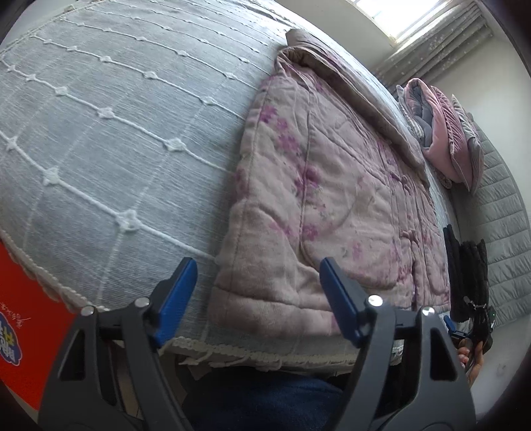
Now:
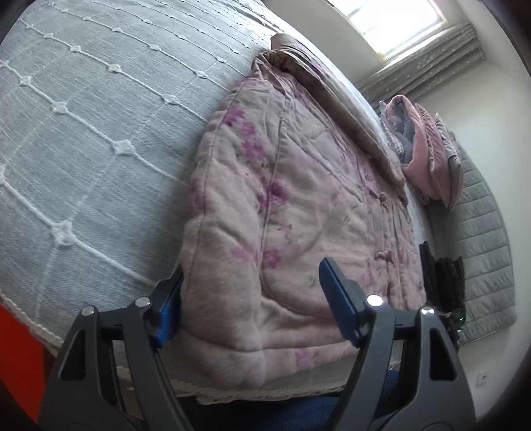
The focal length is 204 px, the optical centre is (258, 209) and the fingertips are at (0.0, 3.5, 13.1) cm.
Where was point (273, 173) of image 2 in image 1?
[306, 161]
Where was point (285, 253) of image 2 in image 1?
[321, 228]
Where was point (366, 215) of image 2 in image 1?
[390, 197]
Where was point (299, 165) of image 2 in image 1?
[327, 153]
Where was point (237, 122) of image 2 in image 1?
[272, 119]
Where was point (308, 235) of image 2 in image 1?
[339, 213]
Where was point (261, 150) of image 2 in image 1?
[294, 141]
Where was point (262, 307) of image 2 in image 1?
[299, 271]
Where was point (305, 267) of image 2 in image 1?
[338, 240]
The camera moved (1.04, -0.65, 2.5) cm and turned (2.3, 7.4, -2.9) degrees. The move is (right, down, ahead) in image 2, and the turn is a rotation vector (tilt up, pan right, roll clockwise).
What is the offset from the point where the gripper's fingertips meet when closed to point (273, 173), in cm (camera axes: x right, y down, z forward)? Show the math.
Same point in image 1: (306, 161)
Lens distortion: small
Corrected for the turn = (306, 161) rotated by (-2.3, -7.4, 2.9) degrees = (281, 172)
Disparity in x = 281 - 273 = 8 px, too small to triangulate
Depth ≈ 15.7 cm
Right of the camera = (x - centre x) × depth / focal length = (273 - 258) × 15.7 / 204 = 1.2 cm
Down from the camera = (y - centre y) × depth / focal length = (173 - 209) × 15.7 / 204 = -2.8 cm
Offset = (right, down, depth) - fingertips = (1.2, -2.8, 15.7) - (0.0, 3.5, 13.1) = (1.2, -6.3, 2.6) cm
Between the fingers? no
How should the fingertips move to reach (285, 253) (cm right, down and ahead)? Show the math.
Same point in image 1: (321, 228)
Lens distortion: small
Corrected for the turn = (321, 228) rotated by (-2.3, -7.4, 2.9) degrees = (292, 238)
Disparity in y = 238 - 253 = -15 px
Pixels from centre = 238 - 209 = 29 px
Depth = (focal length × move down - pixels from centre × move ahead) / disparity = (204 × (-0.65) - 29 × 2.5) / (-15) = (-132.6 - 72.5) / (-15) = -205.1 / (-15) = 13.7 cm
Right of the camera = (x - centre x) × depth / focal length = (285 - 258) × 13.7 / 204 = 1.8 cm
Down from the camera = (y - centre y) × depth / focal length = (253 - 209) × 13.7 / 204 = 3.0 cm
Offset = (right, down, depth) - fingertips = (1.8, 3.0, 13.7) - (0.0, 3.5, 13.1) = (1.8, -0.5, 0.6) cm
Between the fingers? maybe
